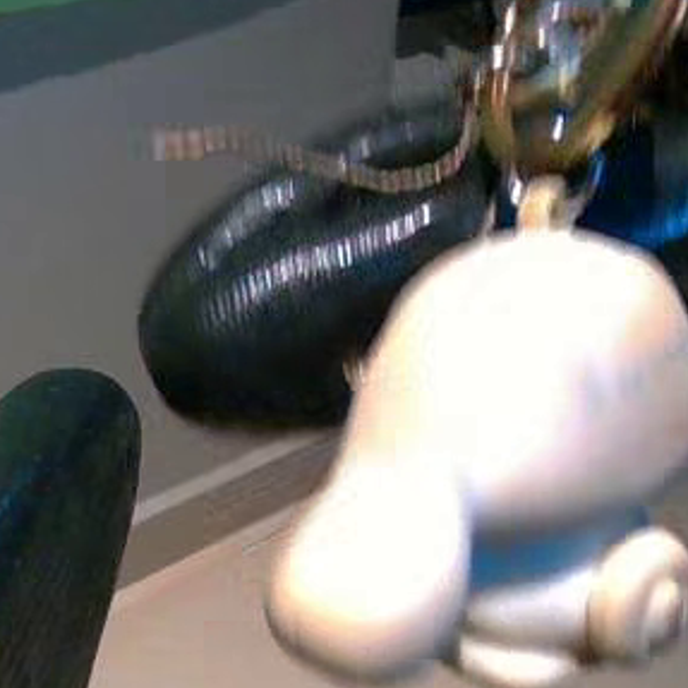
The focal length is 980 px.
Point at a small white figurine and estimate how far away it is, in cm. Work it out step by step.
Pixel: (540, 389)
Opposite edges: (449, 662), (633, 250)
Size in pixels = √((633 - 449)² + (662 - 250)²) = 451 px
Actual size ≈ 3.8 cm
Distance from the camera = focal length × actual size / size in pixels = 980 × 3.8 / 451 = 8.3 cm
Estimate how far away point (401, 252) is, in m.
0.10
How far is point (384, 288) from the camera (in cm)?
10.1
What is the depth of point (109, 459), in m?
0.09
